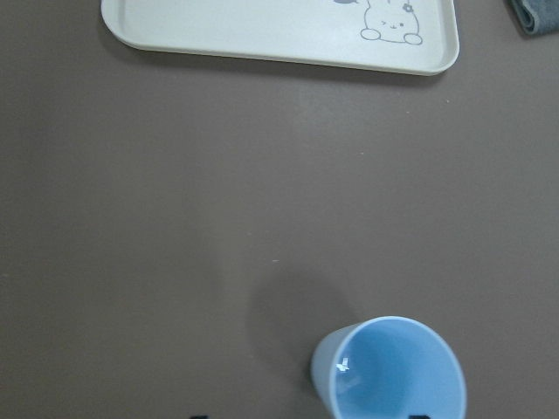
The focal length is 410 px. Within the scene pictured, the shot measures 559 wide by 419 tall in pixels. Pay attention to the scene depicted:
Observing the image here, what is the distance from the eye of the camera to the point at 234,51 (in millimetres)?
330

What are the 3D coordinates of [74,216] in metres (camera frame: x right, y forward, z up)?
(-0.146, 0.289, -0.003)

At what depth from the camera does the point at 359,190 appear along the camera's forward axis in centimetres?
33.0

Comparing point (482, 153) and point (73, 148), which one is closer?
point (73, 148)

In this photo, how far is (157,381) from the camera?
274 mm

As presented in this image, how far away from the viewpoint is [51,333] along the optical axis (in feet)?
0.885

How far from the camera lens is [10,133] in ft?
0.968

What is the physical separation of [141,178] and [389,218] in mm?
195

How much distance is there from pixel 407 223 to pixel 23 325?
28.8 centimetres

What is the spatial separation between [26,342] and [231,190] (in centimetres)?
17.1

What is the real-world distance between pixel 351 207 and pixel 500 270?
13.4 cm

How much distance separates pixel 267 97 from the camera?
0.335 m

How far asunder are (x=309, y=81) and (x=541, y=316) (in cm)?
27.3

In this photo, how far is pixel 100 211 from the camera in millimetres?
293

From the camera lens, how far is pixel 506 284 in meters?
0.332

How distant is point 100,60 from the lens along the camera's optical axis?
1.046 ft

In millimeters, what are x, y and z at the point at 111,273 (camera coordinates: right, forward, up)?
(-118, 284, -43)

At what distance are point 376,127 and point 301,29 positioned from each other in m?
0.107

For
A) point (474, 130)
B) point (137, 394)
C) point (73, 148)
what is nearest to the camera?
point (137, 394)

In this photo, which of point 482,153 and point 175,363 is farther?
point 482,153

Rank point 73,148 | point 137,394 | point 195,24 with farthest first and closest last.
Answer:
1. point 195,24
2. point 73,148
3. point 137,394

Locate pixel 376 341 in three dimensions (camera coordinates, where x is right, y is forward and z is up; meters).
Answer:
(0.068, 0.286, -0.091)

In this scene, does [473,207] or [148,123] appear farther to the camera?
[473,207]
